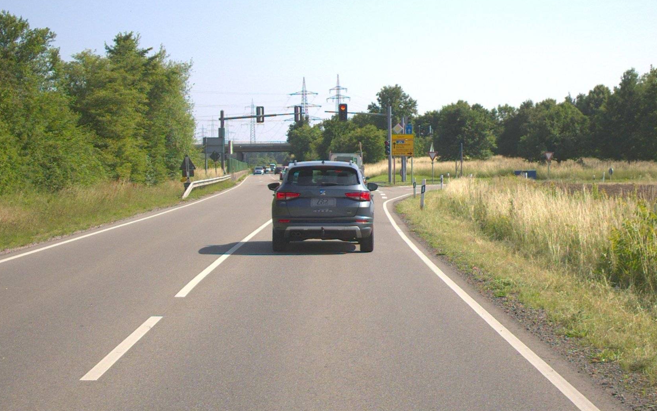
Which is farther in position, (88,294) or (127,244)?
(127,244)

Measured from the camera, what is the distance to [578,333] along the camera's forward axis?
12232mm

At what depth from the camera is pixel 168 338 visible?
38.9 ft

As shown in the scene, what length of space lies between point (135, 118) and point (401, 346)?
50117 mm

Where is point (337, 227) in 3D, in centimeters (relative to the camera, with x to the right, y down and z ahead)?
(15, 37, 2271)

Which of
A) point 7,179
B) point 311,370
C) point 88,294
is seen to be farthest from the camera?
point 7,179

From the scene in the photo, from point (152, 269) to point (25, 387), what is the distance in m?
10.0

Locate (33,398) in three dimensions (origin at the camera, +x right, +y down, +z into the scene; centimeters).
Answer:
(-192, 125, 888)

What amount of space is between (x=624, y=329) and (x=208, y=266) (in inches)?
348

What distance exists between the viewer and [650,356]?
35.0ft

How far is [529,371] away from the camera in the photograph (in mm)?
10200

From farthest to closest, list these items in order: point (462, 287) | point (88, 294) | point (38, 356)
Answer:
point (462, 287), point (88, 294), point (38, 356)

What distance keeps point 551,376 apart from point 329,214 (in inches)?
516

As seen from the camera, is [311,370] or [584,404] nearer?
[584,404]

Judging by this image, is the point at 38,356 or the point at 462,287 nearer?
the point at 38,356

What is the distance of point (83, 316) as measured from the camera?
13.6m

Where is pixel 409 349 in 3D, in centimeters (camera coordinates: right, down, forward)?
(68, 120, 1133)

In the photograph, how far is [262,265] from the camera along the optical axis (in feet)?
66.8

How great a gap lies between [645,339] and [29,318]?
5882mm

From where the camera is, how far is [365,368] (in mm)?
10259

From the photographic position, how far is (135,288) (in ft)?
54.5

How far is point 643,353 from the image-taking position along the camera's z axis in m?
10.7

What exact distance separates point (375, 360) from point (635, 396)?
2.29 meters
